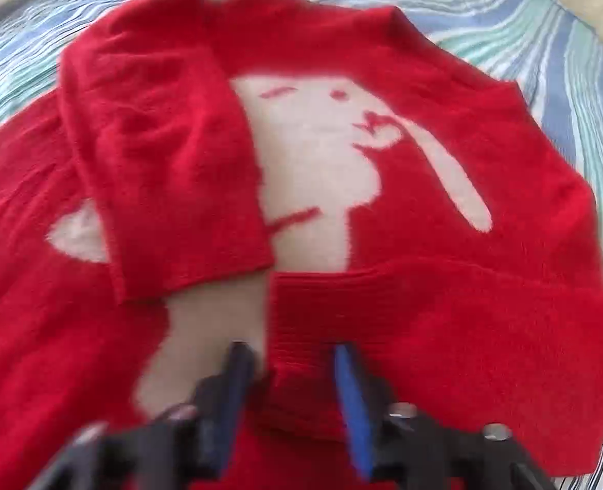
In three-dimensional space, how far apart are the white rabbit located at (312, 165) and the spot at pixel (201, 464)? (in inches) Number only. 5.0
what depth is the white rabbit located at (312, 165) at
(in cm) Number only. 14.6
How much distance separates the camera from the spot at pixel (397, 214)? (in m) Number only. 0.138
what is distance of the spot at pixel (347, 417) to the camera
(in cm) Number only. 8.3
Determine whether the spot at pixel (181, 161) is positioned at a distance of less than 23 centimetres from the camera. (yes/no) Yes
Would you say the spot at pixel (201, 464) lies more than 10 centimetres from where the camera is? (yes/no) No
